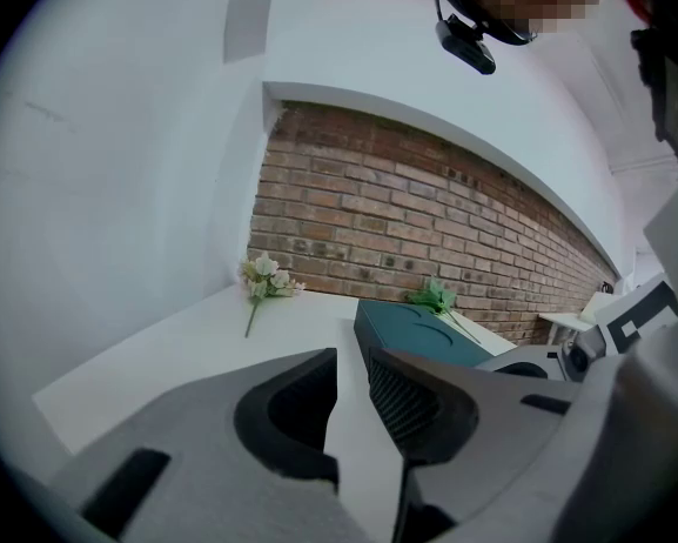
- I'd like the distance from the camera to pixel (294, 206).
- approx. 57.3cm
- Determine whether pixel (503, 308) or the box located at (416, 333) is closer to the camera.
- the box located at (416, 333)
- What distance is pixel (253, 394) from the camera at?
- approx. 5.8cm
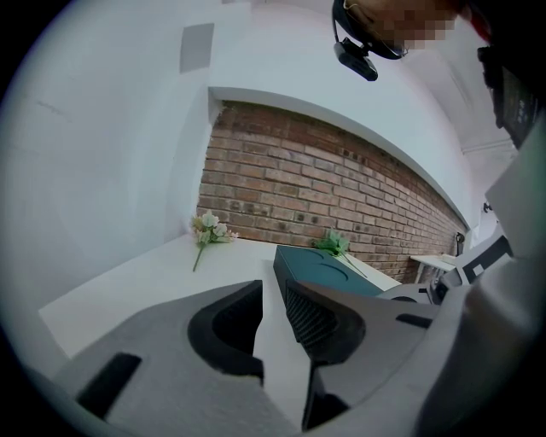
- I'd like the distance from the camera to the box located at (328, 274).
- approx. 21.9cm
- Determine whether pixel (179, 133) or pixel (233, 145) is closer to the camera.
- pixel (179, 133)
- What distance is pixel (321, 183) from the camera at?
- approx. 62.6cm
